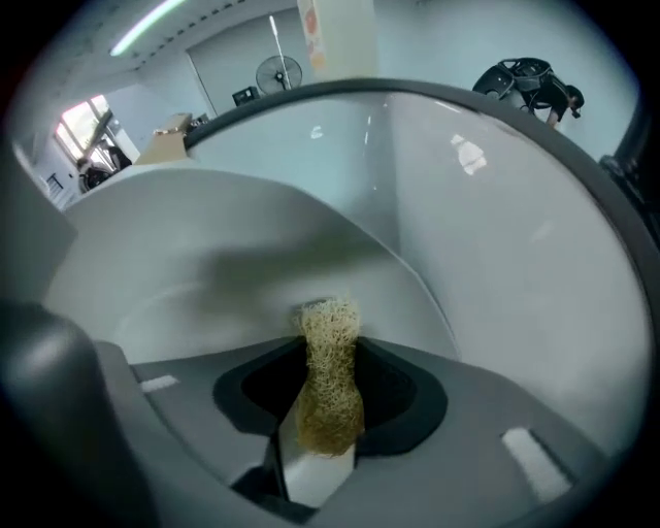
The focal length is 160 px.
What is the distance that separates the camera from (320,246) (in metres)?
0.127

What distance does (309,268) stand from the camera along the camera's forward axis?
0.125 meters

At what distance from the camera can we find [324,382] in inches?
3.76

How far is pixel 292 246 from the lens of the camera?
124mm

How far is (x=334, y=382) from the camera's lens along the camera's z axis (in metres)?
0.095

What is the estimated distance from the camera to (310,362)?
99mm

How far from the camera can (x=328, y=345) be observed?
9.8cm

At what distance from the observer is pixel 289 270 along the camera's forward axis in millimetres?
123

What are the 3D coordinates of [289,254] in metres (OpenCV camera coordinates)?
(-0.036, -0.005, 0.124)

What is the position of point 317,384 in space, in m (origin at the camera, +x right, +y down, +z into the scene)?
(-0.012, 0.091, 0.096)

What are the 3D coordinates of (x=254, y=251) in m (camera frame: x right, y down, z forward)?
(-0.066, -0.008, 0.120)

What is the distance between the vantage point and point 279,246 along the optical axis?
12.3cm
